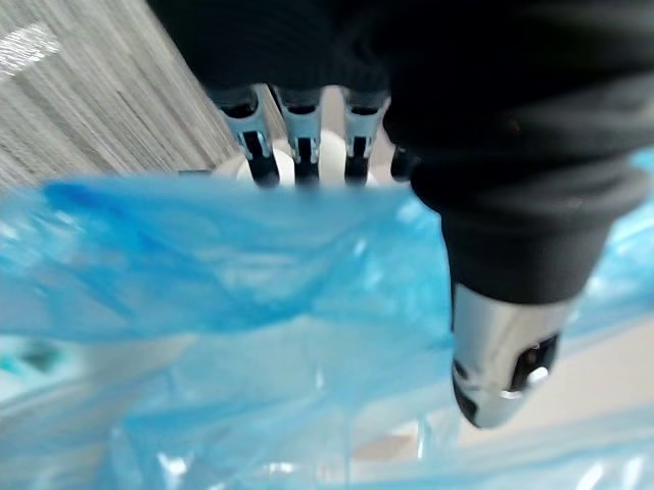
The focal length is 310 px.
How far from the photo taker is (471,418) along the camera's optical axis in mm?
92

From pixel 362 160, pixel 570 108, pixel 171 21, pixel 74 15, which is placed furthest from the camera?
pixel 74 15

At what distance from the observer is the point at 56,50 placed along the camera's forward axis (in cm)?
64.8

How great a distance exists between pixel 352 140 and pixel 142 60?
1.01 meters

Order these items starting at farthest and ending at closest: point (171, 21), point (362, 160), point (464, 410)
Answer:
1. point (362, 160)
2. point (464, 410)
3. point (171, 21)

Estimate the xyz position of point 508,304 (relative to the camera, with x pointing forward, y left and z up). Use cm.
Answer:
(6.3, -3.5, -1.0)

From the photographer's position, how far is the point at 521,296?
6.1 centimetres

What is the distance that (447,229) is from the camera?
0.06m

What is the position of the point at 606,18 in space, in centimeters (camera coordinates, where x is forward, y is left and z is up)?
(3.7, -3.3, 2.9)

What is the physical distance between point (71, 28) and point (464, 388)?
1.03 metres

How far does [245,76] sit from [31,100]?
817 millimetres

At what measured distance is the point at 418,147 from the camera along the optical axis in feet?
0.18

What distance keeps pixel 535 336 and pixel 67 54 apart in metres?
0.99

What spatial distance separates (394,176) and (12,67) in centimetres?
82.5

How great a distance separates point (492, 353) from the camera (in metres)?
0.07

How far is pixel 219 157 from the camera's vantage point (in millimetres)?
1134

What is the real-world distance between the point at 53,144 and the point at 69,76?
17.3 centimetres

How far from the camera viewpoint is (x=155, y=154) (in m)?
0.86

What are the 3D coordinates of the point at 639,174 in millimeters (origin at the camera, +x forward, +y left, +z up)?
(51, -50, 13)

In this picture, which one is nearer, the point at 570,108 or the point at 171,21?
the point at 570,108

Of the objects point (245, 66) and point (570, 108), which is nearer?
point (570, 108)

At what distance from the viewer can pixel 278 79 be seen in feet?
0.25
